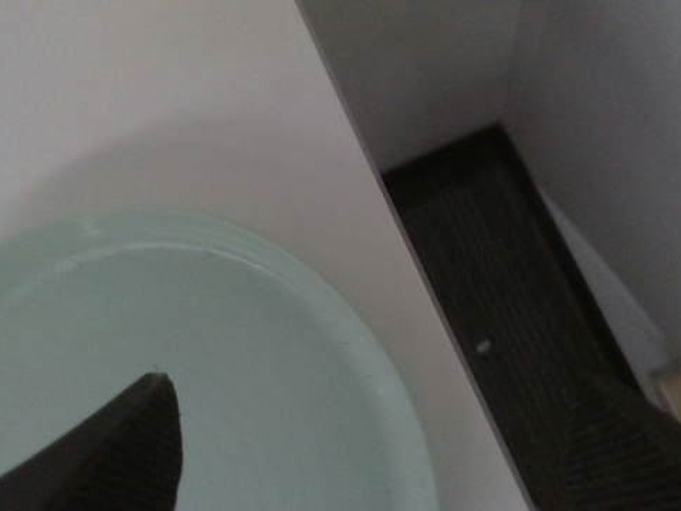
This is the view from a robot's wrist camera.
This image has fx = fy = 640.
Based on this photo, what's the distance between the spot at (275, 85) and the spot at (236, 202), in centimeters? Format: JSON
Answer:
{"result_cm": 4.1}
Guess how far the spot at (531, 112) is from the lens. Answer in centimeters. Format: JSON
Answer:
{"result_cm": 71.1}
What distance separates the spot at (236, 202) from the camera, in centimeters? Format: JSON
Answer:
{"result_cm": 21.5}
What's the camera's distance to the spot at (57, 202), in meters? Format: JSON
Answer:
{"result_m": 0.228}
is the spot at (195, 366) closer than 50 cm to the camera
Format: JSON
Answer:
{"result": true}
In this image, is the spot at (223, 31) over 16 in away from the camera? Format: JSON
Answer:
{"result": false}
